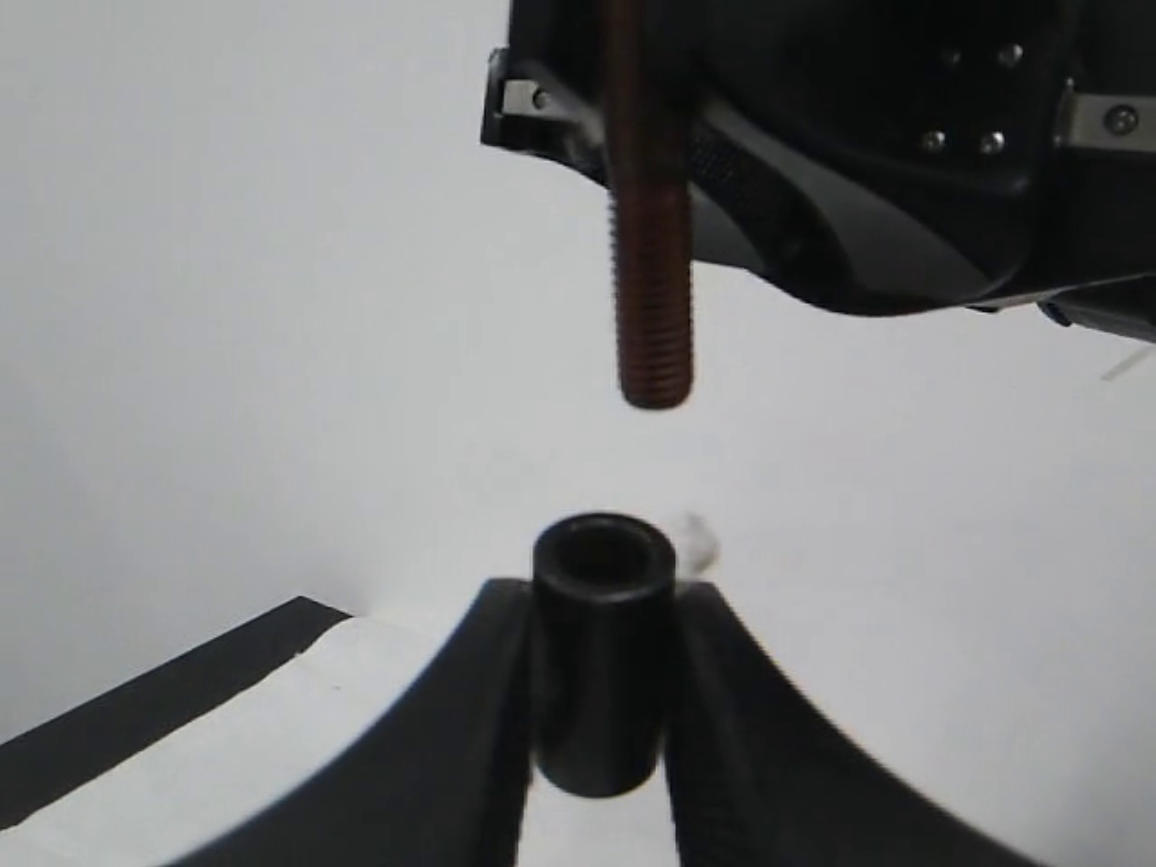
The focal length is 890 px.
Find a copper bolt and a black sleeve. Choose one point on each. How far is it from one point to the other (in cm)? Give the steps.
Copper bolt: at (651, 271), depth ≈ 11.2 cm
Black sleeve: at (605, 687), depth ≈ 10.6 cm
Offset across the image ≈ 5.0 cm
Depth offset = 11.2 - 10.6 = 0.6 cm
Straight-line distance = √(offset across the image² + depth offset²) = √(5.0² + 0.6²) = 5.0 cm
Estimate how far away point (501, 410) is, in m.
0.720
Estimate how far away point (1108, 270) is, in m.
0.123
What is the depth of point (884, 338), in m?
0.588
